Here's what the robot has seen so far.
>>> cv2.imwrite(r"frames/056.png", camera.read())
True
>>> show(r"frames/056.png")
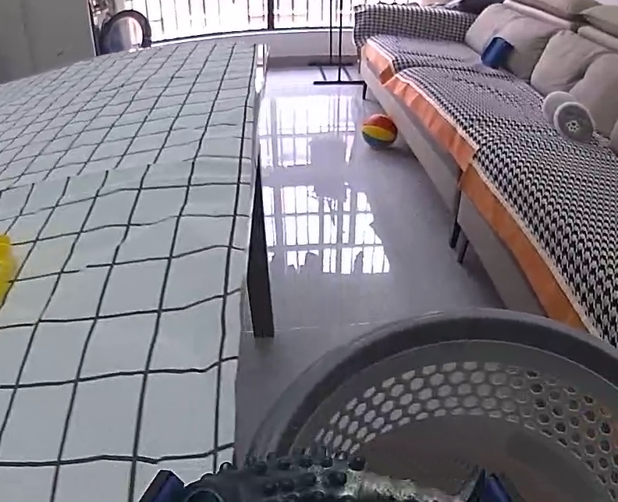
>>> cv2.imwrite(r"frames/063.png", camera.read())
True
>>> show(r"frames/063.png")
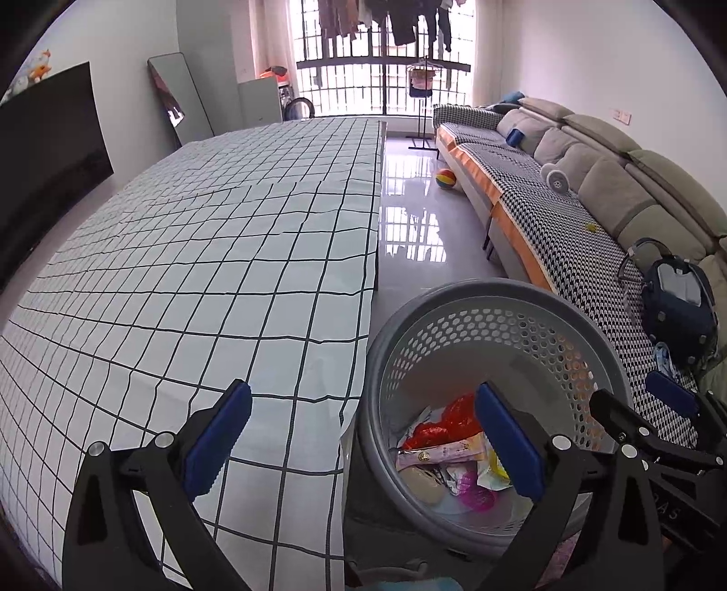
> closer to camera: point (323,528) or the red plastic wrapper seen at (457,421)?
point (323,528)
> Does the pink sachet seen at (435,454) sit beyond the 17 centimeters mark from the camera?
yes
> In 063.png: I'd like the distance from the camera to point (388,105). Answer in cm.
310.4
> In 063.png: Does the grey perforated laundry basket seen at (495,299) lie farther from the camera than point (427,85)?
no
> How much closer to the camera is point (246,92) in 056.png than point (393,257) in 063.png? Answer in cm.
88.1
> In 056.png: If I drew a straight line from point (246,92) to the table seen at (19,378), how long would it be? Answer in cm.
44.9
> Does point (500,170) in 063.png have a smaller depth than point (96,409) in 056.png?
no
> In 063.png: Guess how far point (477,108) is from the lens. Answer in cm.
215.1
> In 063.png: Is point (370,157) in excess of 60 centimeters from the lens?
no
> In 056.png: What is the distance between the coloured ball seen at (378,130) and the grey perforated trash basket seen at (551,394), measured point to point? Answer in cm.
202.9
